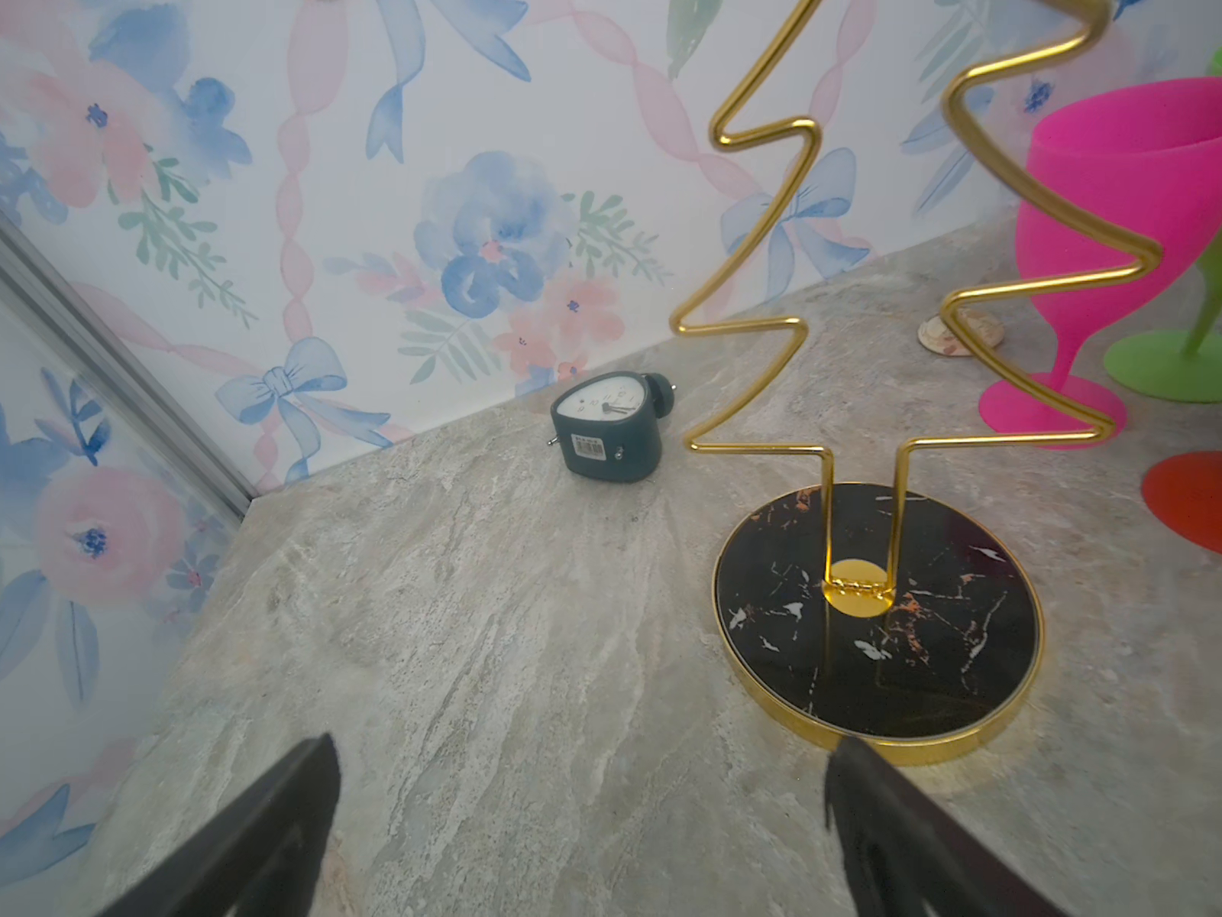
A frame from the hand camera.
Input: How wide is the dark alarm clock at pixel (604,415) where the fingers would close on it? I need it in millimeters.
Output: 84mm
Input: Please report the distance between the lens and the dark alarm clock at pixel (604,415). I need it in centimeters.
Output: 41.0cm.
